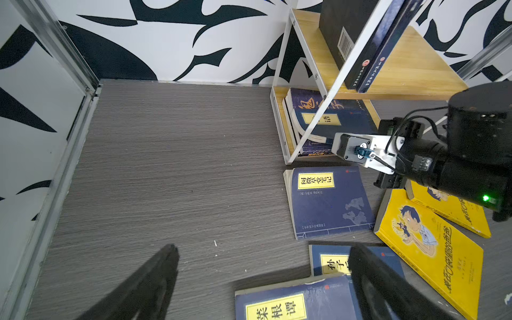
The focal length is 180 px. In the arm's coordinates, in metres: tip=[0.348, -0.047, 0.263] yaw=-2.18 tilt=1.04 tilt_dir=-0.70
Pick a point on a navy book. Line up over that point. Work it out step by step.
Navy book: at (328, 200)
Where the gripper would land: (236, 270)
Error right in the picture ≈ 0.182 m
Error up in the picture ≈ 0.116 m
Picture right, in the arm's axes = (cos(yaw), sin(yaw)) = (cos(-2.18), sin(-2.18)) = (-0.572, -0.820)
Picture up, in the arm's axes = (-sin(yaw), cos(yaw)) = (0.820, -0.572)
Move = error right × picture right + error up × picture up = 0.182 × (-0.572, -0.820) + 0.116 × (0.820, -0.572) = (-0.009, -0.216) m
New position = tip + move = (0.348, -0.047) + (-0.009, -0.216) = (0.339, -0.263) m
Length of the move = √((-0.009)² + (-0.216)²) = 0.216 m
Lined up before the move (within 0.02 m)? 0.216 ≥ 0.02, so no
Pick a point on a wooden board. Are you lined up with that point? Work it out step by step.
Wooden board: at (416, 76)
Where the gripper would land: (236, 270)
Error right in the picture ≈ 0.271 m
Error up in the picture ≈ 0.255 m
Picture right, in the arm's axes = (cos(yaw), sin(yaw)) = (cos(-2.18), sin(-2.18)) = (-0.572, -0.820)
Picture up, in the arm's axes = (-sin(yaw), cos(yaw)) = (0.820, -0.572)
Move = error right × picture right + error up × picture up = 0.271 × (-0.572, -0.820) + 0.255 × (0.820, -0.572) = (0.054, -0.368) m
New position = tip + move = (0.348, -0.047) + (0.054, -0.368) = (0.402, -0.415) m
Length of the move = √(0.054² + (-0.368)²) = 0.372 m
Lined up (within 0.02 m)? 0.372 ≥ 0.02, so no
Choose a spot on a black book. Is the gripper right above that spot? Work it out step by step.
Black book: at (384, 50)
Where the gripper would land: (236, 270)
Error right in the picture ≈ 0.134 m
Error up in the picture ≈ 0.186 m
Picture right, in the arm's axes = (cos(yaw), sin(yaw)) = (cos(-2.18), sin(-2.18)) = (-0.572, -0.820)
Picture up, in the arm's axes = (-sin(yaw), cos(yaw)) = (0.820, -0.572)
Move = error right × picture right + error up × picture up = 0.134 × (-0.572, -0.820) + 0.186 × (0.820, -0.572) = (0.076, -0.216) m
New position = tip + move = (0.348, -0.047) + (0.076, -0.216) = (0.424, -0.263) m
Length of the move = √(0.076² + (-0.216)²) = 0.229 m
Lined up (within 0.02 m)? 0.229 ≥ 0.02, so no
